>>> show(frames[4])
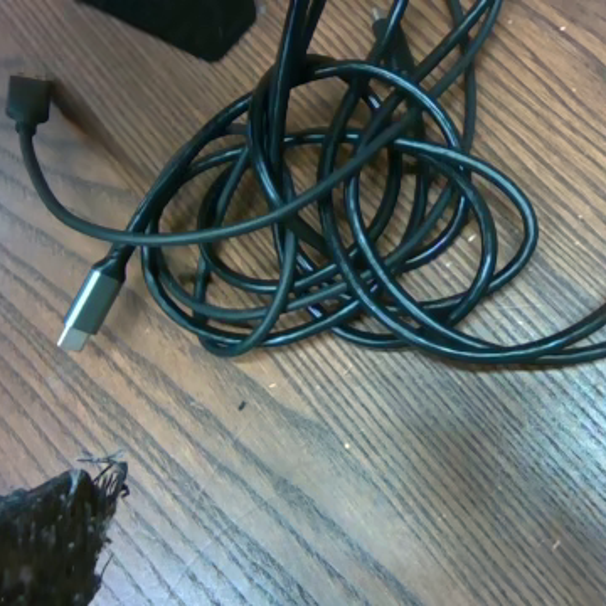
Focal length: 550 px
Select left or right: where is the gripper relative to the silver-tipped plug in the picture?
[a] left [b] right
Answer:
b
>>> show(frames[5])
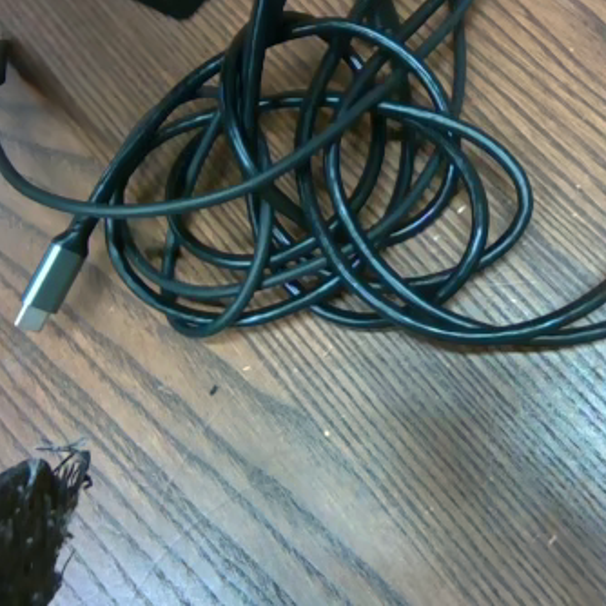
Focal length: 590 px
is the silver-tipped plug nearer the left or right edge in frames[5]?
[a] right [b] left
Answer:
b
